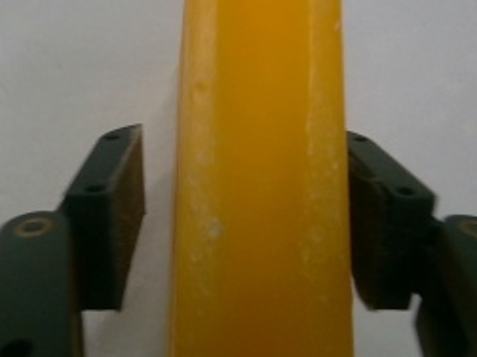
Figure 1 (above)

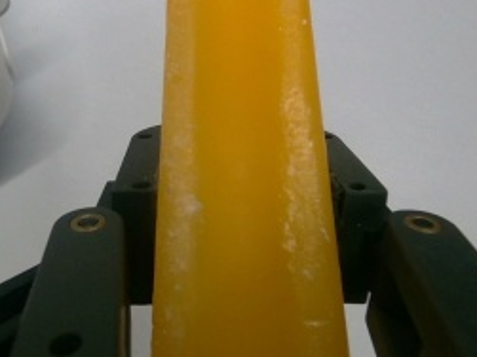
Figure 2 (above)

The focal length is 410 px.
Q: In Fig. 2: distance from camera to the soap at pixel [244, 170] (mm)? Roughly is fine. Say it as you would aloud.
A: seventy-nine millimetres
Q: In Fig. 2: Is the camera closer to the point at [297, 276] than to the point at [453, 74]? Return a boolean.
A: true
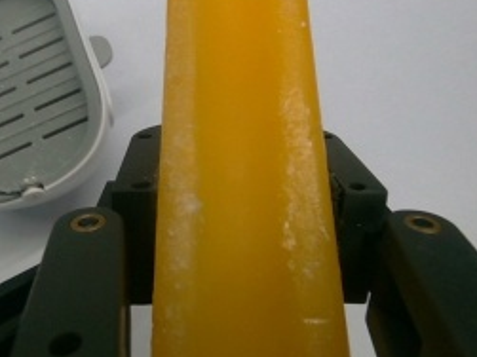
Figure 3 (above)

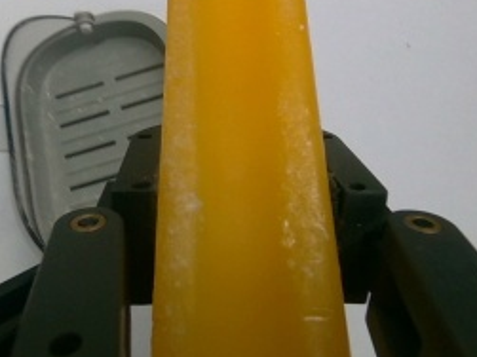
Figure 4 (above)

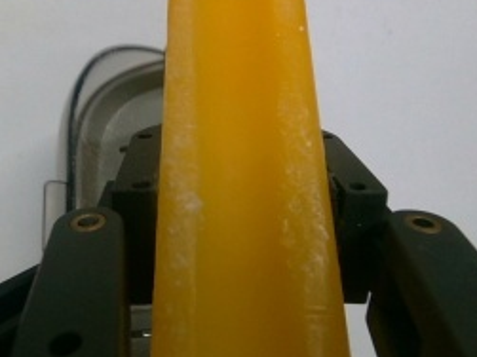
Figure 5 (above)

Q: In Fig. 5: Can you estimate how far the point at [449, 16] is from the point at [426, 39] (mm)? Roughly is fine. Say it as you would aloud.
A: twenty-seven millimetres
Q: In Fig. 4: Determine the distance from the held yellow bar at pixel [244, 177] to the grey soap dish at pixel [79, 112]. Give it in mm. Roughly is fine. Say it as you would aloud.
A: one hundred forty-five millimetres
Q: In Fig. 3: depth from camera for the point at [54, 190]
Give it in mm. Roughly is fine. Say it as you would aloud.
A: one hundred seventy-nine millimetres
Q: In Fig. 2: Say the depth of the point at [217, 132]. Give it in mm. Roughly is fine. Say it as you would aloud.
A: eighty-one millimetres
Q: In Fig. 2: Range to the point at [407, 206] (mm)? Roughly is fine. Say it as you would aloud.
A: two hundred forty-four millimetres
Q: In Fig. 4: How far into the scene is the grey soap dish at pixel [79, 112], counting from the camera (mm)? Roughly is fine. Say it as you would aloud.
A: one hundred ninety-five millimetres
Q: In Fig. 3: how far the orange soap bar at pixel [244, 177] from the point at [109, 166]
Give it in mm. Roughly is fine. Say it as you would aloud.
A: one hundred seventy millimetres
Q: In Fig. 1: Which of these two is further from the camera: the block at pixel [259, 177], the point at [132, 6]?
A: the point at [132, 6]
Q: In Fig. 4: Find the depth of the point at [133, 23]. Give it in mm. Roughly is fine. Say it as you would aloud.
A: one hundred ninety-seven millimetres
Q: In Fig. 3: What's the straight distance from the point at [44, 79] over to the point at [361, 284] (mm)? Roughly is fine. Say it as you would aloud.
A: one hundred eighty-two millimetres
